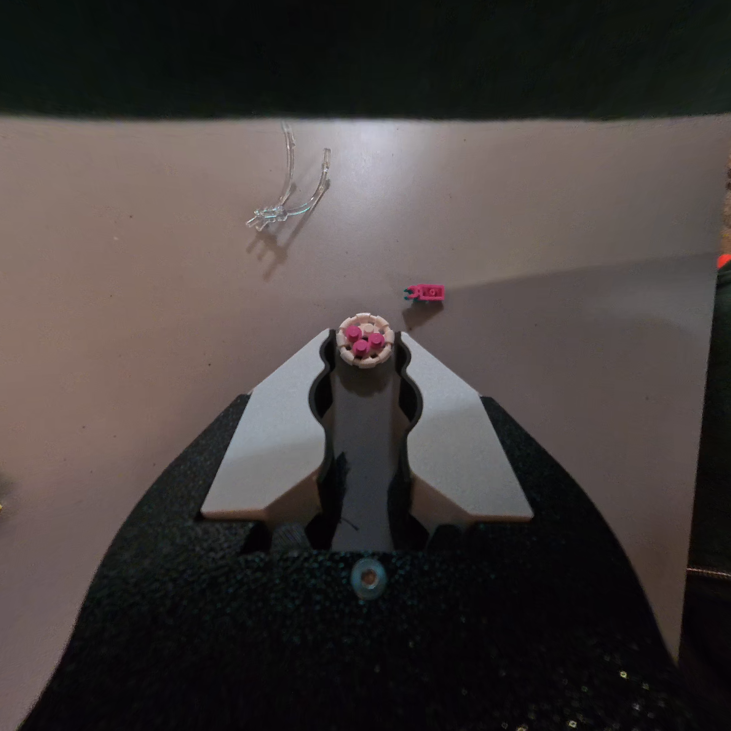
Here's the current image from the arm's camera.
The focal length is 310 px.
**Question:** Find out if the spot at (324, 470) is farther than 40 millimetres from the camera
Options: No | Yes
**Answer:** Yes

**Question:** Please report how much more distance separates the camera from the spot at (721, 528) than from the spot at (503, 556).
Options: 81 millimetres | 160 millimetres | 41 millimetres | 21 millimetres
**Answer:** 81 millimetres

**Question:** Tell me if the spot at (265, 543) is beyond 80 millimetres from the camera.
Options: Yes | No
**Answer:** No

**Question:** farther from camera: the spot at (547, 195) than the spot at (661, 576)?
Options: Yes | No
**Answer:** Yes

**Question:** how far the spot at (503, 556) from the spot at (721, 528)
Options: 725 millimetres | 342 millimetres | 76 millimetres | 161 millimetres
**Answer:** 161 millimetres

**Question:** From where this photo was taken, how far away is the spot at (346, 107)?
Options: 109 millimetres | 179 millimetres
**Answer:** 109 millimetres

